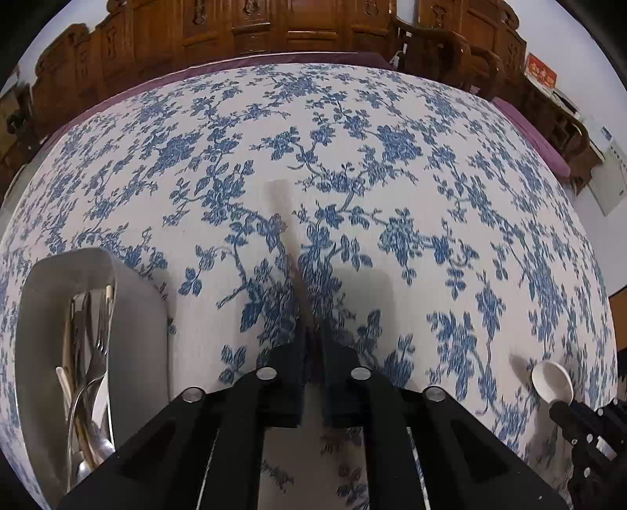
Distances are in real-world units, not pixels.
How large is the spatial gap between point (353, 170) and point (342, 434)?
190 mm

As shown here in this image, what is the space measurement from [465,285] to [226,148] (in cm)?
23.3

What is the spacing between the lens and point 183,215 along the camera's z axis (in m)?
0.162

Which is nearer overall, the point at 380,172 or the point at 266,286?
the point at 266,286

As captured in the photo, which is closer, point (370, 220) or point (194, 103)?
point (370, 220)

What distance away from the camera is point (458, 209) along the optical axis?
17.8cm

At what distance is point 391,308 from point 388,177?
11.3 centimetres

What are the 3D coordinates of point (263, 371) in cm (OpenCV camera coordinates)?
(-1.8, 3.8, 8.1)

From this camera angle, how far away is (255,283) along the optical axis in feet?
0.463

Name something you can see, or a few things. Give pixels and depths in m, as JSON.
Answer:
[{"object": "grey rectangular utensil holder", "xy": [137, 313], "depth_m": 0.093}, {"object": "pale wooden chopstick", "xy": [299, 288], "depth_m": 0.142}]

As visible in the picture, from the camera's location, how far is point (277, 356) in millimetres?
94

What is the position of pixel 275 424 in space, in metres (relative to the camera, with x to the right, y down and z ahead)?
(-0.012, 0.052, 0.067)

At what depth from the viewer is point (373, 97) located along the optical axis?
0.262 m

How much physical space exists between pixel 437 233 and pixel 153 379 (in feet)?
0.686

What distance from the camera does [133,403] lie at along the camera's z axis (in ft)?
0.239

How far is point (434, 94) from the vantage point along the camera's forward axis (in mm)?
305

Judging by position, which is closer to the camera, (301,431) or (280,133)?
(301,431)

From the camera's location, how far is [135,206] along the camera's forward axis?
166 mm
